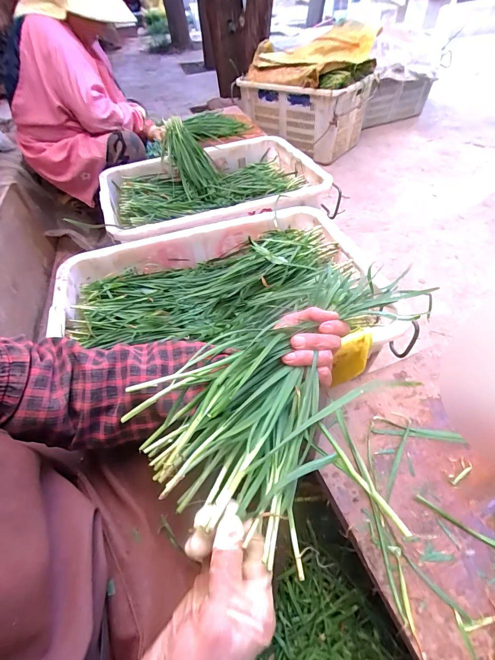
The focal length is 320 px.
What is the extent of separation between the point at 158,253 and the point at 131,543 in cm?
64.3

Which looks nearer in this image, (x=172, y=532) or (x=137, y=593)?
(x=137, y=593)

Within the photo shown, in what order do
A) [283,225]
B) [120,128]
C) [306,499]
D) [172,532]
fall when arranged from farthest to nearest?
1. [120,128]
2. [283,225]
3. [306,499]
4. [172,532]

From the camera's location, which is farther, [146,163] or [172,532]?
[146,163]

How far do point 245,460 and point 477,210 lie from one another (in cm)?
161.4

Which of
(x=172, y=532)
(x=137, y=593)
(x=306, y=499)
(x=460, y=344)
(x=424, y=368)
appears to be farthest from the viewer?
(x=460, y=344)

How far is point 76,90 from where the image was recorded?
948mm

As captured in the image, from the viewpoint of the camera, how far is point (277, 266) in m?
0.75

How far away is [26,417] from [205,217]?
69.5 centimetres

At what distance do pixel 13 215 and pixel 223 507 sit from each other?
1.30 m

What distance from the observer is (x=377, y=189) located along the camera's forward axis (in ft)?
5.22

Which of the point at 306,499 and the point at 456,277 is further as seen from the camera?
the point at 456,277

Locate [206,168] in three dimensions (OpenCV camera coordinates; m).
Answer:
(-0.154, -0.603, 1.194)

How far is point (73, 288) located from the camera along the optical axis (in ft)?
2.46

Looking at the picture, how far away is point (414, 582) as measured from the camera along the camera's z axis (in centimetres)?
41.0

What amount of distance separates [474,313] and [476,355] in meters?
0.18

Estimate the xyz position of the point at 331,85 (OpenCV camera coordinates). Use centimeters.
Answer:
(40.4, -118.2, 154.5)

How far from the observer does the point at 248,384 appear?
0.33m

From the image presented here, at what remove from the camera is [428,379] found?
608 millimetres

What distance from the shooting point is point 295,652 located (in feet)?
1.81

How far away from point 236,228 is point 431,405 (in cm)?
60.4

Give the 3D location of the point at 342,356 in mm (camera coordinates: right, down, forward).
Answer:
(173, 49, 583)

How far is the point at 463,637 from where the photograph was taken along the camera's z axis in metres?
0.38
